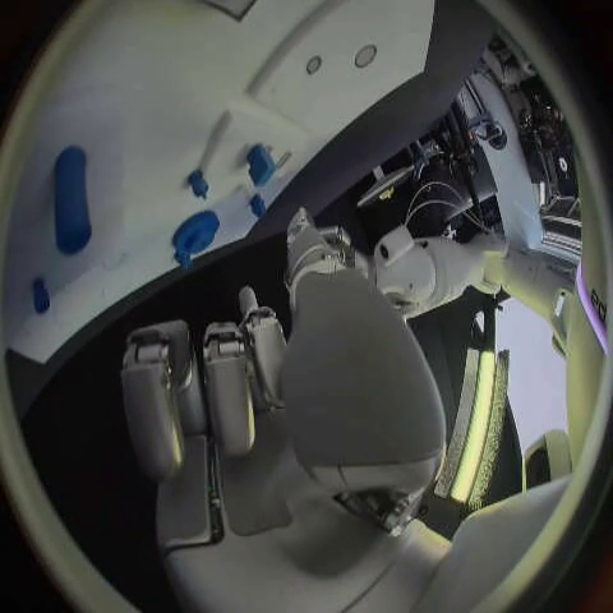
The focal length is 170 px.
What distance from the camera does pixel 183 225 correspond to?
157mm

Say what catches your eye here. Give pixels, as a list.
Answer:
- board (153,77)

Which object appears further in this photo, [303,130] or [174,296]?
[174,296]

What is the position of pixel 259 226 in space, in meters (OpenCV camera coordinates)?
(-0.097, -0.146, 0.372)

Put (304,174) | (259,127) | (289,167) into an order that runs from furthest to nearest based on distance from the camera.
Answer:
(304,174), (289,167), (259,127)

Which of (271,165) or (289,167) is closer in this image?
(271,165)

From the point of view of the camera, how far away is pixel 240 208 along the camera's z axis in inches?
9.07

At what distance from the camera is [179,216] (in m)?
0.142

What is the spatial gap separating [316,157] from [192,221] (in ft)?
0.627

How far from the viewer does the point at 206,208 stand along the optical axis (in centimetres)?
16.7

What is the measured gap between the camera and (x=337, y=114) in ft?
0.474

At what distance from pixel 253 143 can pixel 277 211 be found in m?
0.244

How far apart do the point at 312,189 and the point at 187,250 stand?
0.294m

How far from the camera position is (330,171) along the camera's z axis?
31.7 centimetres

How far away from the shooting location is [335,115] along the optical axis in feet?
0.473

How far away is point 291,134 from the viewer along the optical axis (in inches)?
5.52

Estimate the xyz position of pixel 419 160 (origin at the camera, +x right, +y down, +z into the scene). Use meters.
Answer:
(0.820, -0.816, 0.869)

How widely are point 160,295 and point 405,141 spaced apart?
26.80 inches
